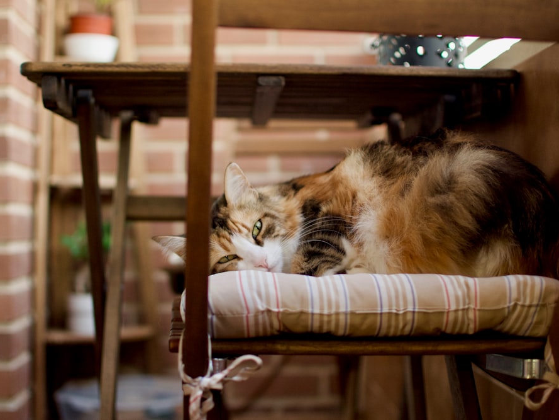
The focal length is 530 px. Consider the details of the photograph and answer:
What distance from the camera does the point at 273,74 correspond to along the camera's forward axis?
1043 millimetres

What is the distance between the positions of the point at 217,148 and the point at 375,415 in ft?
4.07

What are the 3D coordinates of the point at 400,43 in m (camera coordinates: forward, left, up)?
(1.32, -0.30, 0.42)

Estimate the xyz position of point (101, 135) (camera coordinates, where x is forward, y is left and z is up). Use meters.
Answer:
(1.42, 0.48, 0.20)

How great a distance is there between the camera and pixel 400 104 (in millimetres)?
1373

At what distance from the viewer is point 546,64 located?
1.05 meters

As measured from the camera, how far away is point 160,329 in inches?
82.3

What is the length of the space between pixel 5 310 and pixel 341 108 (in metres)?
1.23

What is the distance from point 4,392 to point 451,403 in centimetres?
137

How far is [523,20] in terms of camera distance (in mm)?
619

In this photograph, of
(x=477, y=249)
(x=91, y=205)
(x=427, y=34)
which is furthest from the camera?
(x=91, y=205)

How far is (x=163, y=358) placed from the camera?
210 centimetres

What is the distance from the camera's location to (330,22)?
0.60 meters

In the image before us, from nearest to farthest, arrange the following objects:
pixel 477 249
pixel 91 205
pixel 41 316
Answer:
pixel 477 249, pixel 91 205, pixel 41 316

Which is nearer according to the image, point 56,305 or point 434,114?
point 434,114

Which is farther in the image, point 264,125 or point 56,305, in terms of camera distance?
point 56,305

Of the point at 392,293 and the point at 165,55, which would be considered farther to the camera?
the point at 165,55

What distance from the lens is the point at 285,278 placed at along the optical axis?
2.38ft

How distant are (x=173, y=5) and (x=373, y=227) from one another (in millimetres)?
1536

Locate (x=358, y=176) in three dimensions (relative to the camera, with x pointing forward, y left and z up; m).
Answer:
(1.06, -0.16, 0.07)

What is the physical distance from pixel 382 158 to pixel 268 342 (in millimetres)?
496

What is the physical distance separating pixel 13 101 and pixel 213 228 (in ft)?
3.43

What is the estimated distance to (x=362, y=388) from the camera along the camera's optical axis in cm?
200
